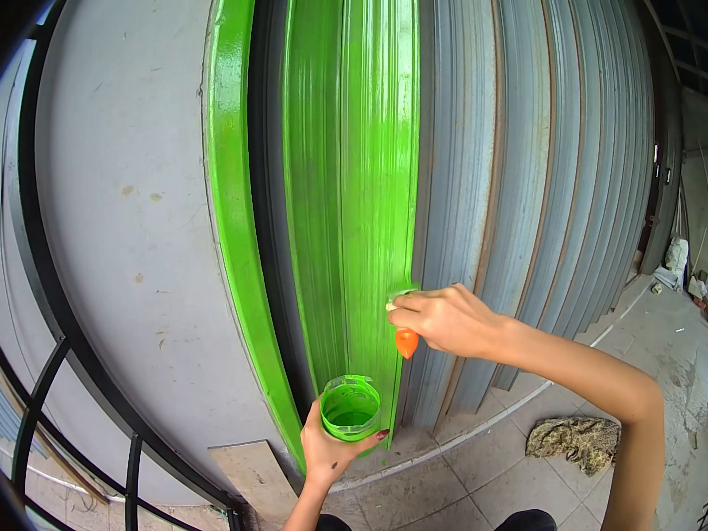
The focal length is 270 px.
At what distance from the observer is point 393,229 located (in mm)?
385

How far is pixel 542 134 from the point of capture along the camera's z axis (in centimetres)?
39.7

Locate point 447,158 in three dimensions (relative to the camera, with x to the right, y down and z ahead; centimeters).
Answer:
(15.2, -17.8, 40.6)

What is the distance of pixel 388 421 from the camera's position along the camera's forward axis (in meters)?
0.565

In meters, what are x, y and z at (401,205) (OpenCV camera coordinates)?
(0.065, -0.083, 0.366)

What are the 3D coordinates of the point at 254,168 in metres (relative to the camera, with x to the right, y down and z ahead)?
(-0.124, -0.121, 0.308)

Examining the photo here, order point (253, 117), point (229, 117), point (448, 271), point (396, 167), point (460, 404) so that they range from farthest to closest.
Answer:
point (460, 404) → point (448, 271) → point (396, 167) → point (253, 117) → point (229, 117)

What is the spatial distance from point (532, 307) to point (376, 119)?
64.3 cm

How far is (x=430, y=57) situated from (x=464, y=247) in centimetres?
33.7

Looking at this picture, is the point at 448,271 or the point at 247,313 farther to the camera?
the point at 448,271

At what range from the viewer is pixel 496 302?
0.569 meters

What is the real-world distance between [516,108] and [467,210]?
9.69 inches

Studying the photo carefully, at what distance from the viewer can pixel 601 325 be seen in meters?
0.983

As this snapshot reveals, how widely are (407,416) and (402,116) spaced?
2.434 ft

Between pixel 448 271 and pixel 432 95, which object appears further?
pixel 448 271

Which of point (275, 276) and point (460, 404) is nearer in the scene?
point (275, 276)

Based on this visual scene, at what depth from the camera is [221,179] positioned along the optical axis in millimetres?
232

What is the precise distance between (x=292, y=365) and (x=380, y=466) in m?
0.462

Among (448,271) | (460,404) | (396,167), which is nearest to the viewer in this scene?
(396,167)

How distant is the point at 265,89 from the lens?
0.857 feet

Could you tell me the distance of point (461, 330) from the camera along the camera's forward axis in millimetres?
238

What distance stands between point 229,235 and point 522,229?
20.92 inches

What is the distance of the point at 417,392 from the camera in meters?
0.641
